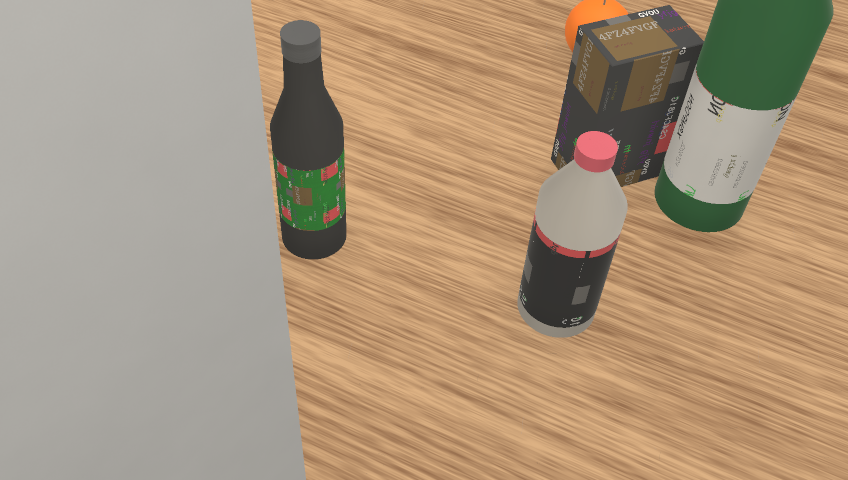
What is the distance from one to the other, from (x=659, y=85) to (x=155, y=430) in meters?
0.555

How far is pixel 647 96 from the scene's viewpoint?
83.6cm

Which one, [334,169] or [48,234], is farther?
[334,169]

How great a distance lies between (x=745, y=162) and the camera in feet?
2.697

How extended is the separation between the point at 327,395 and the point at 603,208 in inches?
10.54

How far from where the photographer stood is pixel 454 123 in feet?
3.204

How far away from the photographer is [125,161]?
0.342 metres

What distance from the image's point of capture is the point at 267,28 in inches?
41.98

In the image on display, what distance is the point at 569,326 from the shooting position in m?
0.794

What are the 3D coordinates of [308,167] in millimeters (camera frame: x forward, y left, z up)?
(760, 94, 59)

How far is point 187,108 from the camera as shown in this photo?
0.350m

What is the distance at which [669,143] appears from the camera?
2.963 ft

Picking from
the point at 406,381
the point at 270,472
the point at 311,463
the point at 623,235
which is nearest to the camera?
the point at 270,472

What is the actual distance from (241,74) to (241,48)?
0.012 meters

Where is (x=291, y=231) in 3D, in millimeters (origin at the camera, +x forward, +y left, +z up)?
(828, 118, 8)

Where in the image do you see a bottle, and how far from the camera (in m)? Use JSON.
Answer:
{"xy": [308, 150], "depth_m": 0.745}

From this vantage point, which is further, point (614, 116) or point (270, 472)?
point (614, 116)

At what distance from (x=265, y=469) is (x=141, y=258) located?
0.244m
